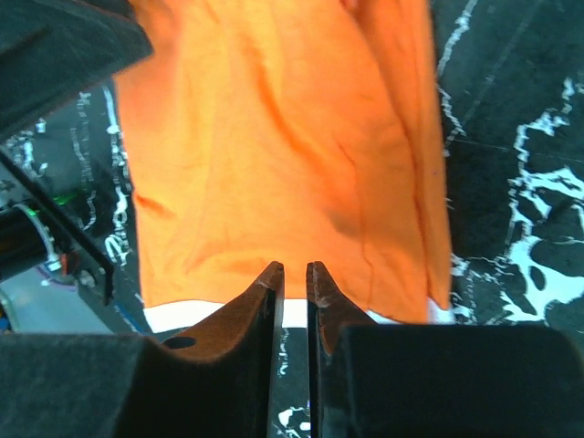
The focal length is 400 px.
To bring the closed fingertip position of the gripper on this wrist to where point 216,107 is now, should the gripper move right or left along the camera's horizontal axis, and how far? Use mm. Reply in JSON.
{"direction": "left", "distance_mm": 37}

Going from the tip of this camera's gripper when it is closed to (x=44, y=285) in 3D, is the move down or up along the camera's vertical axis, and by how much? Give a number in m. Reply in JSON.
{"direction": "down", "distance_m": 0.061}

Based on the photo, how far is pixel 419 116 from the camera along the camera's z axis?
0.139m

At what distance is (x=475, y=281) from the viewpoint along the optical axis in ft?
0.503

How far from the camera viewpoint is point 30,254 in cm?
39.1

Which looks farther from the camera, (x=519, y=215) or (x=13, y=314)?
(x=13, y=314)

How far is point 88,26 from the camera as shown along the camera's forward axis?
14.7 cm

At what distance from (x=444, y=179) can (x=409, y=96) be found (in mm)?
33

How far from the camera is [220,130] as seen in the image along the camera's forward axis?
197mm

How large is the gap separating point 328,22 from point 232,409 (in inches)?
5.23

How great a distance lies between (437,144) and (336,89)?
44 millimetres

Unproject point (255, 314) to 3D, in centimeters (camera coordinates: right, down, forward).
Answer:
(-0.8, 2.2, 9.2)

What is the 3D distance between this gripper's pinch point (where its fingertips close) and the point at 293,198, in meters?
0.048

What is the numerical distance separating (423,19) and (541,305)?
110mm

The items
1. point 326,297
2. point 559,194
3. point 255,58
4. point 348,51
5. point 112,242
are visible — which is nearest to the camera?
point 326,297

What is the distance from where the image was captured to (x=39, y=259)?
402 mm

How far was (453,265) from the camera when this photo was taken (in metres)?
0.157

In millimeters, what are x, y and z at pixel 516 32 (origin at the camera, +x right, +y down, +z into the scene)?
(66, -55, 113)

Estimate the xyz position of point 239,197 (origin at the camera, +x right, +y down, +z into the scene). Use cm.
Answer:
(-2.7, -1.1, 20.6)

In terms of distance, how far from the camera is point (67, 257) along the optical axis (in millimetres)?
416

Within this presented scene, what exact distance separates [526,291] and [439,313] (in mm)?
36

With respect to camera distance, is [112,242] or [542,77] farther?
[112,242]

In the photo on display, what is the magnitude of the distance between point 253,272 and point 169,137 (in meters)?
0.087

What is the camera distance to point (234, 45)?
0.171 metres

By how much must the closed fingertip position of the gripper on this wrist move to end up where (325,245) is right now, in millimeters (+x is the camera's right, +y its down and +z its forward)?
(16, -6, 40)

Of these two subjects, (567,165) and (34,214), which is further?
(34,214)

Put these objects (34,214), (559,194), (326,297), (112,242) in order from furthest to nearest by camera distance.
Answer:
(34,214) → (112,242) → (559,194) → (326,297)
